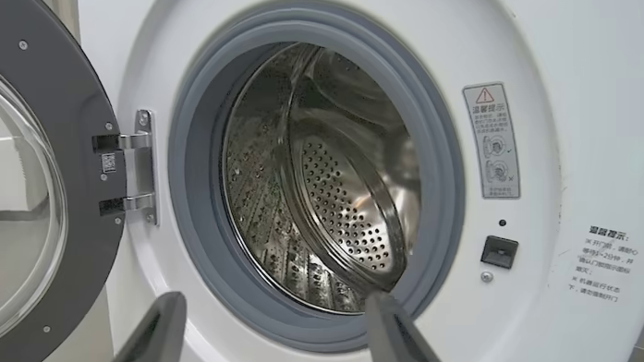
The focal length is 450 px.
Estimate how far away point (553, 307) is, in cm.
31.3
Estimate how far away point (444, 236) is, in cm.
36.3
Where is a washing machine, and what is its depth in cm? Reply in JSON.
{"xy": [337, 114], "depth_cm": 74.1}
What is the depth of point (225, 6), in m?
0.43
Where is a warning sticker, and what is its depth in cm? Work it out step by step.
Position in the image: (485, 97)
Endpoints: (483, 85), (505, 198)
Size in pixels = √((505 - 483)² + (198 - 85)²) = 115 px
True size ≈ 8.3 cm
Depth = focal length × true size / size in pixels = 450 × 8.3 / 115 = 32.5 cm
